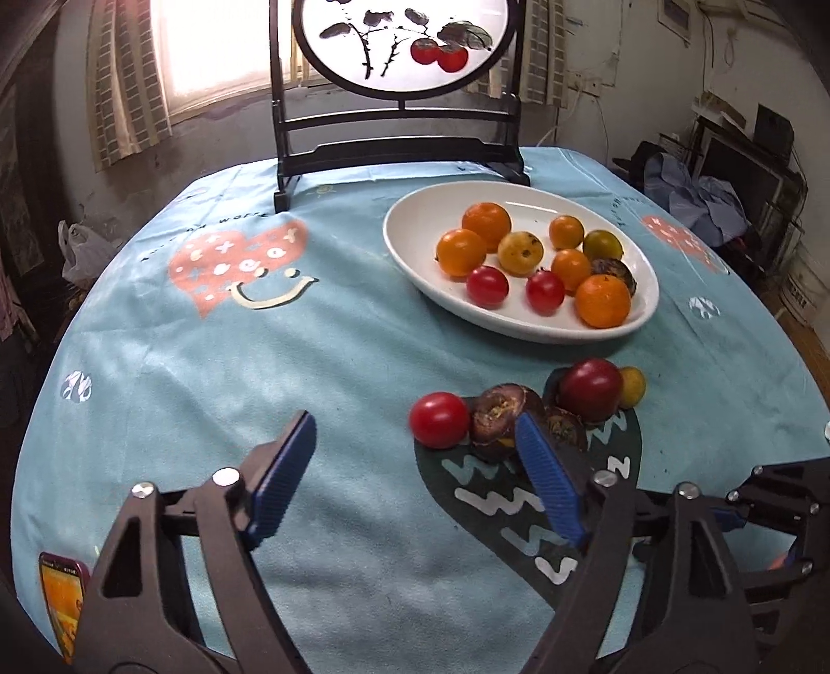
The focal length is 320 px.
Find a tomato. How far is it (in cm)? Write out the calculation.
Location: (439, 419)
Opposite edges: (408, 420), (471, 420)
Span in the image = 471 - 408 = 63 px
Actual span ≈ 3.1 cm
Depth = focal length * actual span / span in the image = 320 * 3.1 / 63 = 15.7 cm
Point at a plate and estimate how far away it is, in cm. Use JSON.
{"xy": [415, 249], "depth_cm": 27.3}
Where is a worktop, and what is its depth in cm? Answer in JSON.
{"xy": [337, 337], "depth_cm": 21.3}
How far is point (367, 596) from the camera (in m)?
0.105
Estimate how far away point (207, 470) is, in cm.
13.9
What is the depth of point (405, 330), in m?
0.219
